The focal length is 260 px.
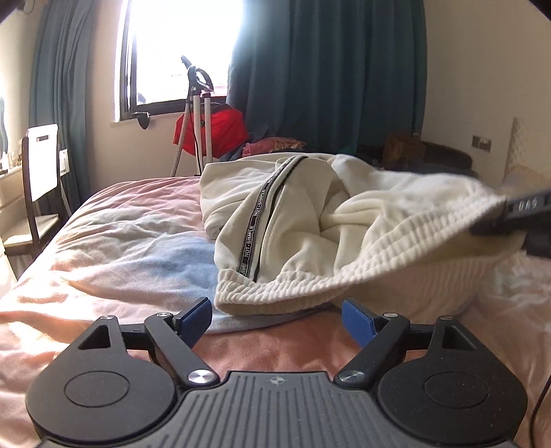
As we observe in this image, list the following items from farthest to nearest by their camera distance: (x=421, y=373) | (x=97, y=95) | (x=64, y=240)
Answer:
(x=97, y=95)
(x=64, y=240)
(x=421, y=373)

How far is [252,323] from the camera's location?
0.23m

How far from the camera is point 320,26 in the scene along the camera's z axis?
4.242 ft

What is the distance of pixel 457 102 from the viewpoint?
1.36 m

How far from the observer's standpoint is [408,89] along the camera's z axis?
1.62 m

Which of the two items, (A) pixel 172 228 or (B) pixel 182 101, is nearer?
(A) pixel 172 228

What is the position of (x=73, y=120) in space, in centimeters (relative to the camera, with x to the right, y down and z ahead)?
(-139.3, -80.5, 117.2)

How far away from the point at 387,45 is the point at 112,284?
2.19 m

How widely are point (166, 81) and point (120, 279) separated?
1.76 meters

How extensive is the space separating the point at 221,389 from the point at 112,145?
6.219 feet

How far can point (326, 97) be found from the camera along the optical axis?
5.119 ft

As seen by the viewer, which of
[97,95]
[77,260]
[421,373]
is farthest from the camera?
[97,95]

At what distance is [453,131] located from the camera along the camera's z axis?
1483mm

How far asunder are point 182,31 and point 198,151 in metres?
1.13

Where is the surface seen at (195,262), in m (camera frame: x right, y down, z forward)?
(-0.111, 0.031, 0.326)

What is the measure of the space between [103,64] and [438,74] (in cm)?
251.0

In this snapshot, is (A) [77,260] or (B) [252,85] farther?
(B) [252,85]

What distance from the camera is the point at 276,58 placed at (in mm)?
1352

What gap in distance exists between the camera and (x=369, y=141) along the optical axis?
1.77 meters

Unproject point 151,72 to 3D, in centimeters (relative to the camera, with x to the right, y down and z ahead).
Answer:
(-91.3, -118.8, 138.3)

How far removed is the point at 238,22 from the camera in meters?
1.19

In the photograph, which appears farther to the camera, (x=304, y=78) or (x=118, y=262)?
(x=304, y=78)

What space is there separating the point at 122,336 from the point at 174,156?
1707 mm
